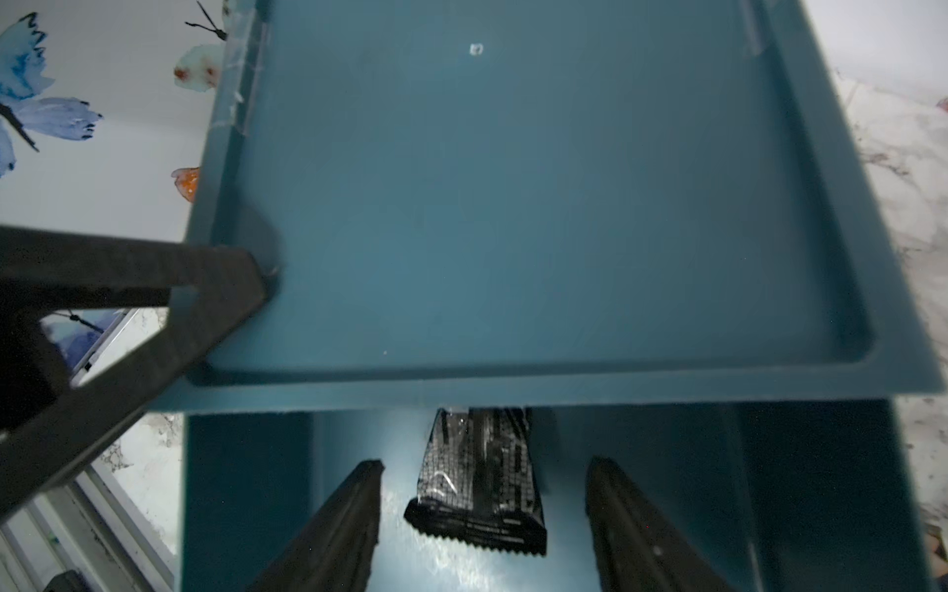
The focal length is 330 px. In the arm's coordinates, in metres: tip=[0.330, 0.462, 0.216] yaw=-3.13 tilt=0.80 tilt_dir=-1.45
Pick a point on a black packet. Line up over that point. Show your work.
Black packet: pixel (475, 504)
Spot straight below the gripper: (487, 468)
Offset right in the picture ~ -0.004 m
Offset up in the picture ~ -0.011 m
Picture right, in the arm's axes = (cos(yaw), sin(yaw)) = (cos(-3.13), sin(-3.13)) = (-1.000, -0.012)
Picture up, in the arm's axes = (-sin(yaw), cos(yaw)) = (0.012, -1.000)
Move = offset right * picture right + offset up * picture up = -0.004 * (-1.000, -0.012) + (-0.011) * (0.012, -1.000) = (0.004, 0.011) m
Target = tip + move = (0.330, 0.462) + (0.004, 0.011) = (0.334, 0.473) m
Length of the move = sqrt(0.004**2 + 0.011**2) = 0.012 m
Lined up before moving (within 0.02 m)? 0.012 < 0.02, so yes
